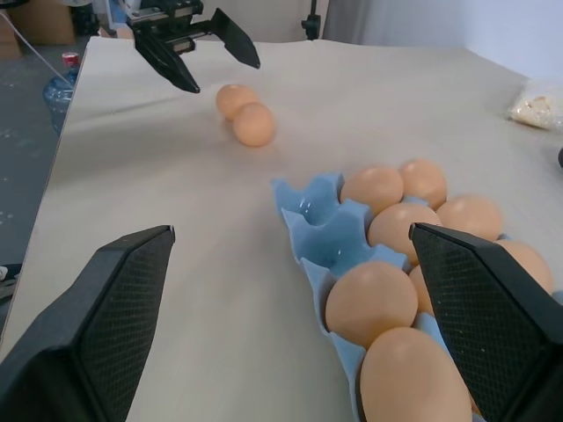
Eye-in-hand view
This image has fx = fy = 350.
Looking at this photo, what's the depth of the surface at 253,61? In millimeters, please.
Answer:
362 mm
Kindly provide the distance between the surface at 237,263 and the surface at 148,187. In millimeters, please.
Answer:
110 mm
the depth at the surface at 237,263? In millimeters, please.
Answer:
232 mm
